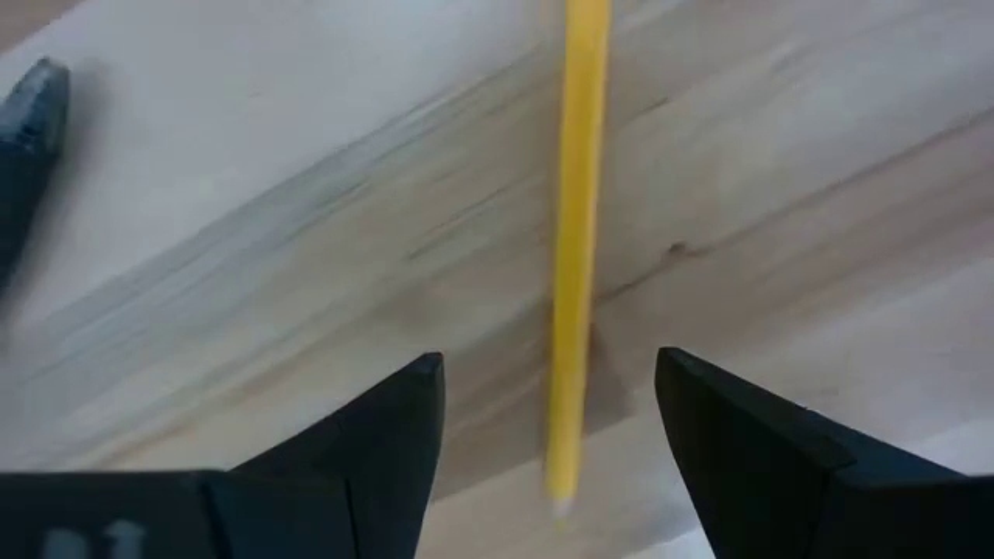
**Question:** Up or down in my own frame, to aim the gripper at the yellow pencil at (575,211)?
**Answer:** You'd move up.

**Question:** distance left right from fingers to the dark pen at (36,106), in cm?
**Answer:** Close to 9.7 cm to the left.

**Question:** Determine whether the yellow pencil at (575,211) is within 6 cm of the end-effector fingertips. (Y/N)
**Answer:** Y.

